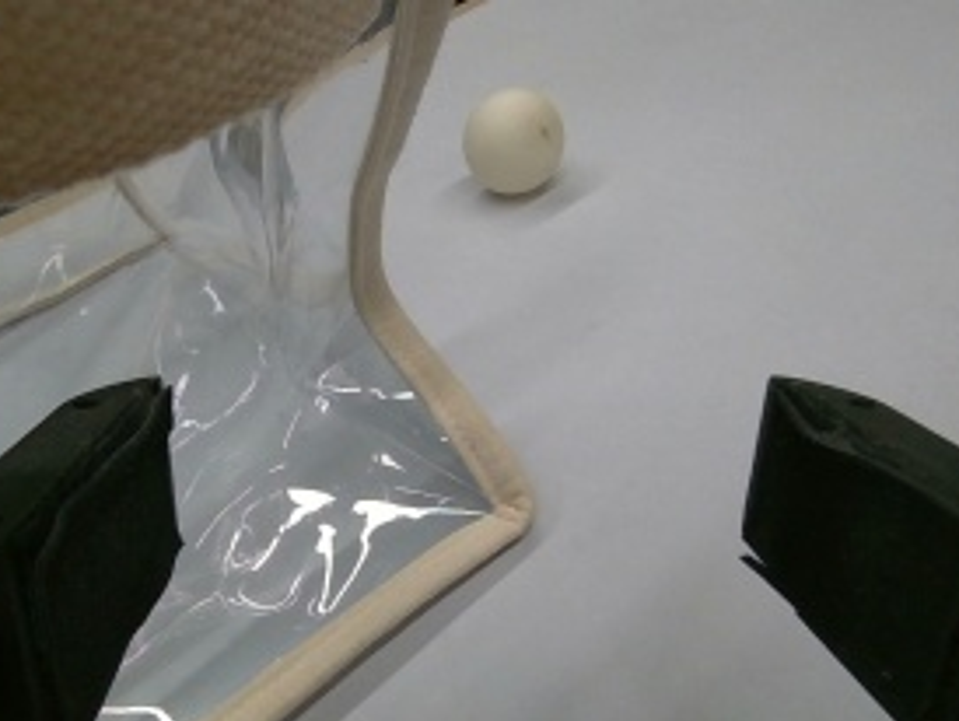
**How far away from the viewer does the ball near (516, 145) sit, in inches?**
Close to 11.4 inches.

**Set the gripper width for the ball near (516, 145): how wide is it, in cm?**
Roughly 3.9 centimeters.

